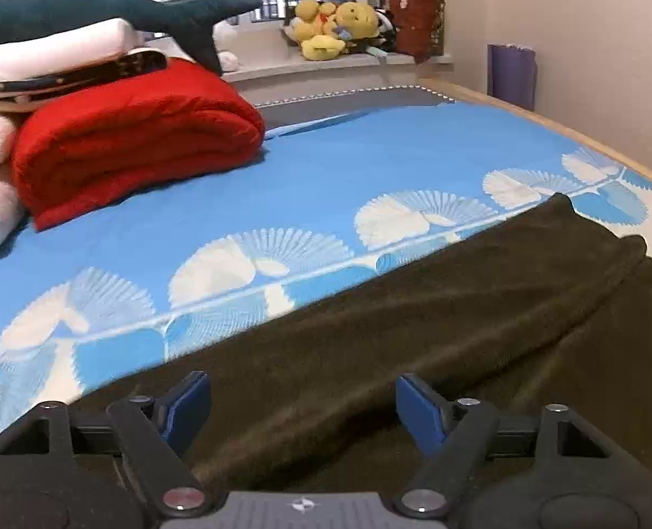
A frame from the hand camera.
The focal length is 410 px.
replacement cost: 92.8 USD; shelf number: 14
I need the actual distance from the red folded blanket located at (131, 130) to the point located at (454, 310), not the on-screen one. Answer: 26.6 inches.
what is distance of the point located at (454, 310) to the camera Answer: 18.6 inches.
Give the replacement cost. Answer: 92.8 USD
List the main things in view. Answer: Bed, red folded blanket, dark brown cloth, plush toys, gripper
i need the depth for the spot at pixel (400, 177) Answer: 32.0 inches.
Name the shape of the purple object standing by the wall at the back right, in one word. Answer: Cylindrical
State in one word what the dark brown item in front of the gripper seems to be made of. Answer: Fabric
